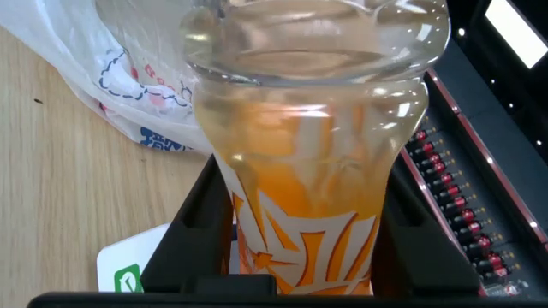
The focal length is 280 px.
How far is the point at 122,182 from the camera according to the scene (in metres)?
0.213

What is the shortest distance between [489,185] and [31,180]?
89.27 inches

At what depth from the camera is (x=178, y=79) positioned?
371 millimetres

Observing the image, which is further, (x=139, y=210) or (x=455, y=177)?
(x=455, y=177)

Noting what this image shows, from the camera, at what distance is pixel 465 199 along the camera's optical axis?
1809 mm

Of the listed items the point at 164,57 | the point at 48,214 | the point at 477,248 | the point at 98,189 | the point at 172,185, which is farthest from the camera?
the point at 477,248

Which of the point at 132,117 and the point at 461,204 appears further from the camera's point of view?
the point at 461,204

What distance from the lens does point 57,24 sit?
194 mm

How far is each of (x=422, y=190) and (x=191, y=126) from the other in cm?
196.8

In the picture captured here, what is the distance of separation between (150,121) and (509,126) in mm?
2588

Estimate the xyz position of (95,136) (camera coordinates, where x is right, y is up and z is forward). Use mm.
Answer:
(-135, 13, 210)

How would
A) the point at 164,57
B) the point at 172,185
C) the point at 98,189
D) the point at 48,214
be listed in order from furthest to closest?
the point at 164,57
the point at 172,185
the point at 98,189
the point at 48,214

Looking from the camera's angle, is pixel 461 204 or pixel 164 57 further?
pixel 461 204

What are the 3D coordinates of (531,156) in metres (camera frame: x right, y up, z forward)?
(1.826, -0.017, 1.948)

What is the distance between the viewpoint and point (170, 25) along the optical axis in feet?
1.299

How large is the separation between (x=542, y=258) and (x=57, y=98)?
231.4 centimetres

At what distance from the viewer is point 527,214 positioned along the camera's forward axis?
5.295 feet

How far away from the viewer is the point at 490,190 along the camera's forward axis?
1.804 meters

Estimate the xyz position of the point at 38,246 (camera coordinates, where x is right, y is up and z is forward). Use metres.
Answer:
(-0.125, -0.050, 0.148)

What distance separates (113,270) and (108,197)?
0.060 meters

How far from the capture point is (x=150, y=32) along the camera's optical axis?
35.3 cm

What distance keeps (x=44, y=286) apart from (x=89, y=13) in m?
0.202

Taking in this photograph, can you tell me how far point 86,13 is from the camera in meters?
0.219
